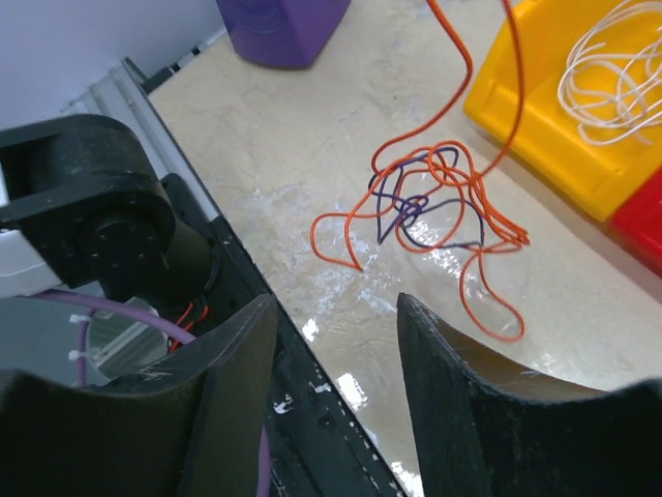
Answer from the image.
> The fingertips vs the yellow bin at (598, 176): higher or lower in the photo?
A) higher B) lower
B) lower
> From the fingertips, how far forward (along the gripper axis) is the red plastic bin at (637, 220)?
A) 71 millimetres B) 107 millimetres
A) 71 millimetres
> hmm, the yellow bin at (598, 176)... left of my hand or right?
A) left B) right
B) right
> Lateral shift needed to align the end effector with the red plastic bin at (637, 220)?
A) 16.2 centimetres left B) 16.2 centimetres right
B) 16.2 centimetres right
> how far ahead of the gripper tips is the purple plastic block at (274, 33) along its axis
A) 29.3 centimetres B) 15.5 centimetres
A) 29.3 centimetres
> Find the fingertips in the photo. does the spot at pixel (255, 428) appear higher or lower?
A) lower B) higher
A) lower
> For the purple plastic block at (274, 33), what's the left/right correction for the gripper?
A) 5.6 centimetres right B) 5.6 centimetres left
B) 5.6 centimetres left
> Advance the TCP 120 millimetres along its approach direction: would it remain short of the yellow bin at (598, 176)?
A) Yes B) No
B) No
